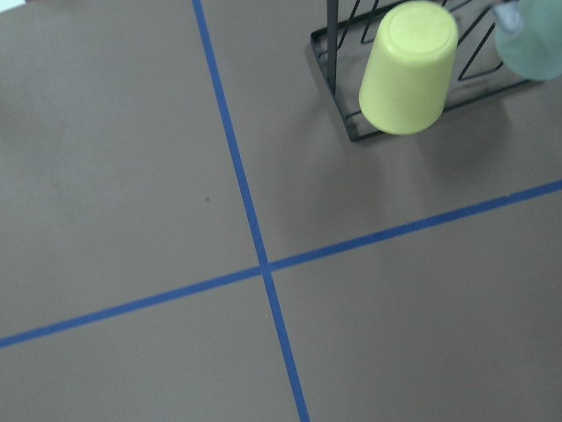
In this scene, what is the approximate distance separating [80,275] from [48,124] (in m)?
0.189

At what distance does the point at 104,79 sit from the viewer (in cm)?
49.6

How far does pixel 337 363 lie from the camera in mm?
431

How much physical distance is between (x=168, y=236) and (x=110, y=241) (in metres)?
0.068

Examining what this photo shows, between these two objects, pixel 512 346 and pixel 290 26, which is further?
pixel 290 26

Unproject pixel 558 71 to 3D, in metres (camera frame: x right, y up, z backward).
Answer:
(0.239, 0.121, -0.352)

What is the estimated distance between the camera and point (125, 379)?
450 mm

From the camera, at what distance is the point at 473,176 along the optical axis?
1.446ft

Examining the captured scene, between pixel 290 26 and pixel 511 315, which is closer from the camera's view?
pixel 511 315

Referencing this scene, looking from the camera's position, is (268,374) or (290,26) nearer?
(268,374)

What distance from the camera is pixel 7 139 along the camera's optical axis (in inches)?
19.67

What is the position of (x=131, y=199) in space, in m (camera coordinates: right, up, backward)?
(-0.173, 0.014, -0.475)

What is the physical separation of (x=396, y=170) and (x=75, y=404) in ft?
1.442

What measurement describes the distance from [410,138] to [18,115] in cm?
47.0

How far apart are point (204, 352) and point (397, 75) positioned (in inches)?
13.27

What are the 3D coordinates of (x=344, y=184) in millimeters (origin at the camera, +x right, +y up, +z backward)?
(70, 30, -453)

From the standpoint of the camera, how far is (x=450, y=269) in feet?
1.415

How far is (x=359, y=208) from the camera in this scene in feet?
1.469

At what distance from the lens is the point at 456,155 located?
17.51 inches

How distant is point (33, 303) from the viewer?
471 millimetres

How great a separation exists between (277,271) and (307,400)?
138 mm
